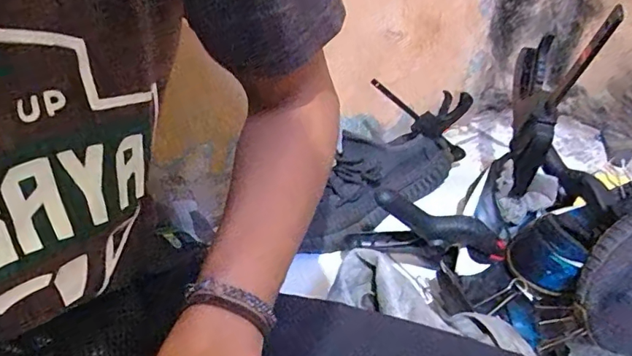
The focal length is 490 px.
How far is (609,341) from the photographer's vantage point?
1.388 feet

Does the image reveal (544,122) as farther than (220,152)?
No

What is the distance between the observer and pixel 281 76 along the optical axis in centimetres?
33.4

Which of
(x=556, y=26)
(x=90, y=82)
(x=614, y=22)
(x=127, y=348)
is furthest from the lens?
(x=556, y=26)

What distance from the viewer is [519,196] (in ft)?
1.85

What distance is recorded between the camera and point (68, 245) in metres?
0.22

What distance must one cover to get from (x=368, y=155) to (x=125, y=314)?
14.96 inches

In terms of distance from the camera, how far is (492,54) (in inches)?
30.63

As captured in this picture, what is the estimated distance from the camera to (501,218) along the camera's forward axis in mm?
566

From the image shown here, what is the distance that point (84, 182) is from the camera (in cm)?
22.0

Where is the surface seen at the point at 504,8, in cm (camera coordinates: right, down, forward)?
(28.5, -25.7, 73.5)

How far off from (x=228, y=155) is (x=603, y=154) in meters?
0.56

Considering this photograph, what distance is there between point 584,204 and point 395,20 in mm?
329

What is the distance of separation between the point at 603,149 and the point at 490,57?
22.2 centimetres

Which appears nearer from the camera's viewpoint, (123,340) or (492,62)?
(123,340)

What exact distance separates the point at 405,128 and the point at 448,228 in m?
0.26

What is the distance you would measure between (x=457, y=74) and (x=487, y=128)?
129 mm

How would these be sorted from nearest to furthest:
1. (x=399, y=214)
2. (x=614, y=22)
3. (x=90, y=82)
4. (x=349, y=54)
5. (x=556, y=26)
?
(x=90, y=82) → (x=614, y=22) → (x=399, y=214) → (x=349, y=54) → (x=556, y=26)

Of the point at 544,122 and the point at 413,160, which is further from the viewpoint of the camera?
the point at 413,160

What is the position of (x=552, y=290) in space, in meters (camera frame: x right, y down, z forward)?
(0.237, 0.113, 0.489)

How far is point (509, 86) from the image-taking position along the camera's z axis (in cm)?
80.4

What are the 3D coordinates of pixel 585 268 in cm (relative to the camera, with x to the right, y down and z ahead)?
(25.6, 8.6, 46.2)

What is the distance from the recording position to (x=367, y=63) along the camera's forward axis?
66.3 cm
